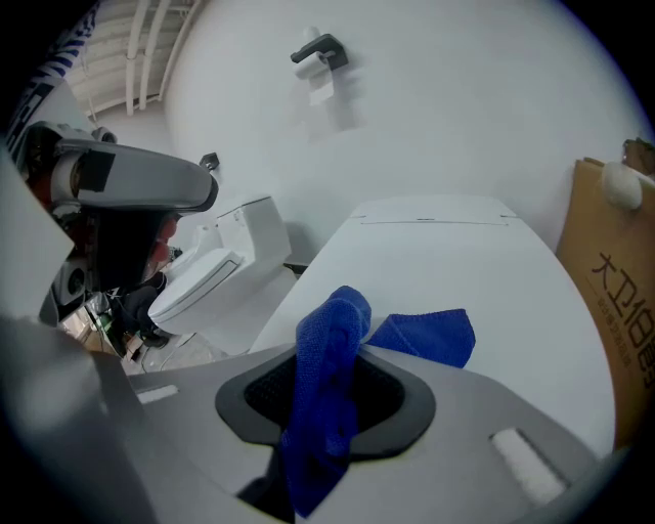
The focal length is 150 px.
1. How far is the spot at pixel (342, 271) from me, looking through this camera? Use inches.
roughly 8.8 inches
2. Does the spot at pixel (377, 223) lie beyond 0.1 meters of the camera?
yes
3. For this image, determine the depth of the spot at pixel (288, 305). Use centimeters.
roughly 19.7 centimeters
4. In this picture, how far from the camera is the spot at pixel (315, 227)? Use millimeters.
roughly 851 millimeters
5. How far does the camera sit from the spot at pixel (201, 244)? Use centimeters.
roughly 119.1 centimeters
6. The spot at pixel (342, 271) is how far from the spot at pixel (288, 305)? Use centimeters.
roughly 8.9 centimeters
